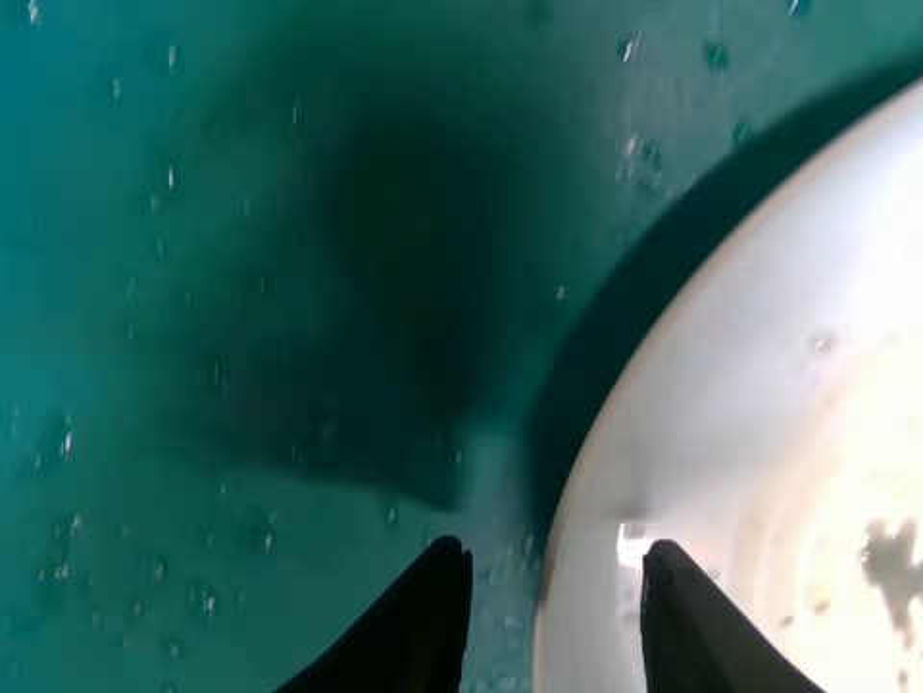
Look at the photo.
gripper aim correction toward the small round white plastic plate at (900,385) ... 56 mm right and 23 mm up
the large turquoise rectangular plastic tray at (170,291) lateral offset from the fingertips ... 58 mm left
wrist cam up-down from the gripper axis to the large turquoise rectangular plastic tray at (170,291) ... 39 mm up
